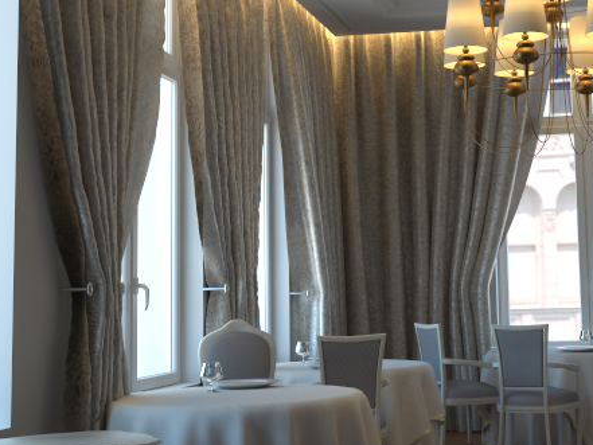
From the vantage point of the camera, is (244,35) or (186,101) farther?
(244,35)

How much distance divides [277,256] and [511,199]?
8.28 ft

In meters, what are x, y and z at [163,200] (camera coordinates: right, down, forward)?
(-0.98, -0.16, 9.01)

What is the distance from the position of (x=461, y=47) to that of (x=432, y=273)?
5.19 metres

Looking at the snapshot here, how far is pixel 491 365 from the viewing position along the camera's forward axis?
10.3 metres

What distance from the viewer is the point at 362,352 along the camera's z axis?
8097 mm

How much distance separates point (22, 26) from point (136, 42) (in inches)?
48.4

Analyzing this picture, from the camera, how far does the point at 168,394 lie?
22.8 feet

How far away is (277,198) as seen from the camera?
11.3 meters

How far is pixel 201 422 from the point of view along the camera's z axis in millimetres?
6174

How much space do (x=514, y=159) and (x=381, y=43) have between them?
188 cm

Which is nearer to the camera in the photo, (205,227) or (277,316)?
(205,227)

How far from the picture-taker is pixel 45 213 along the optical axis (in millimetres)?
6495

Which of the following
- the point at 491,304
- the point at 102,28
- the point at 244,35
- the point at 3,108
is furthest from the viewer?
the point at 491,304

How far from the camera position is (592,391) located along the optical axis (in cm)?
995

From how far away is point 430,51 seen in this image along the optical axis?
40.4 ft

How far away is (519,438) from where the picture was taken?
10.3 metres

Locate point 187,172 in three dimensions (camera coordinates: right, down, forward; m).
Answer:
(-0.80, -0.37, 8.97)

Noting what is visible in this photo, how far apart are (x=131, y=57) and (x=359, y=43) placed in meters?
5.52

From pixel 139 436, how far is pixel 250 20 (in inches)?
192

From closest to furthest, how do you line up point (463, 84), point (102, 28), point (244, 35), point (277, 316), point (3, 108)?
point (3, 108), point (102, 28), point (463, 84), point (244, 35), point (277, 316)

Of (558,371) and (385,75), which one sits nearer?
(558,371)

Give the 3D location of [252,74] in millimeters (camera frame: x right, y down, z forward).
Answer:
(-355, -1189, 9600)
